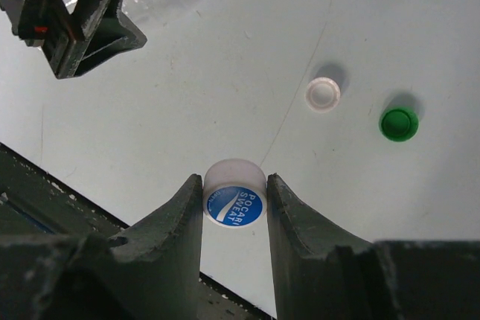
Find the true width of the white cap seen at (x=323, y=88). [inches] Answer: 1.2 in
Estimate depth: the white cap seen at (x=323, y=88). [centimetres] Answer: 28.9 cm
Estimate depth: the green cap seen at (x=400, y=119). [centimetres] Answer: 27.7 cm
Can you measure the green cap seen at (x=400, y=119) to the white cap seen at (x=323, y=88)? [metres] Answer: 0.071 m
